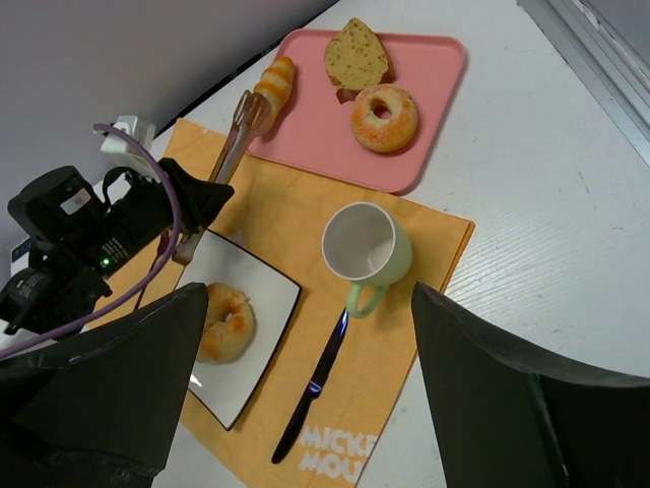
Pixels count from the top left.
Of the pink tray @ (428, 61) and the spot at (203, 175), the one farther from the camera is the spot at (203, 175).
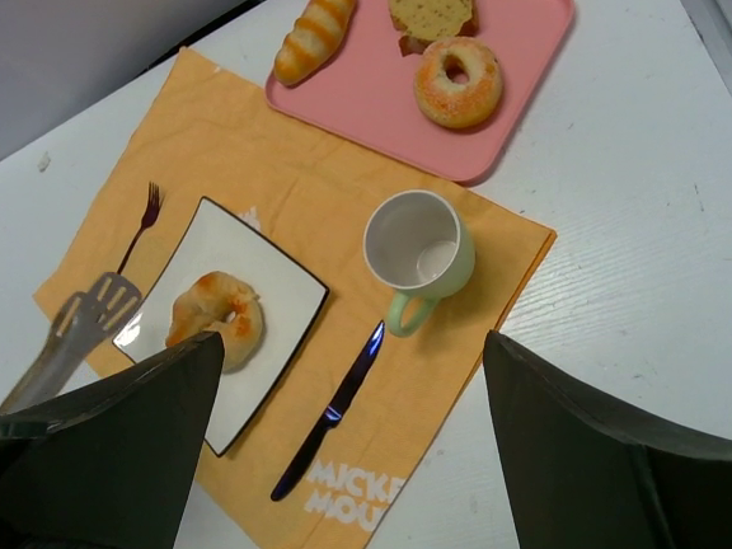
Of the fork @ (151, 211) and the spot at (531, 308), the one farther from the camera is the fork @ (151, 211).
